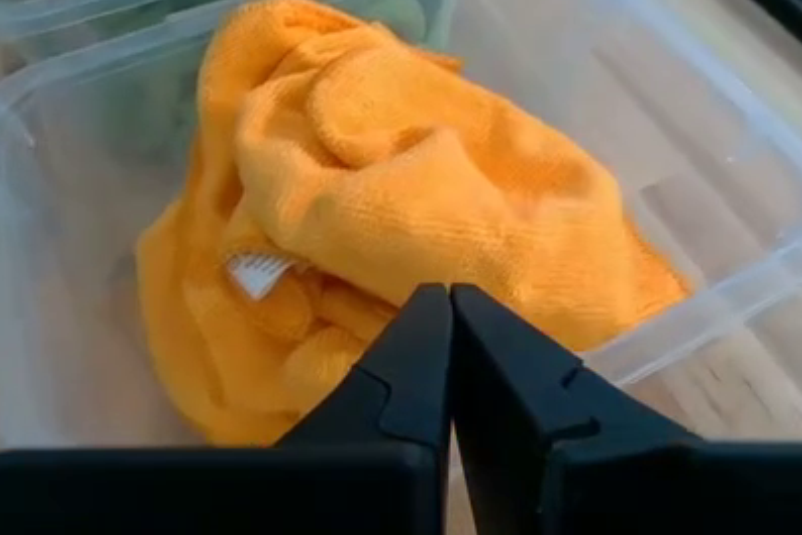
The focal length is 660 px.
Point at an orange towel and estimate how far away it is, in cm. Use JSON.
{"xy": [376, 176], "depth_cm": 18.6}
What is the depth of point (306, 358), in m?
0.21
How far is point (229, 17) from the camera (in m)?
0.24
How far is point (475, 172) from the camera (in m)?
0.21
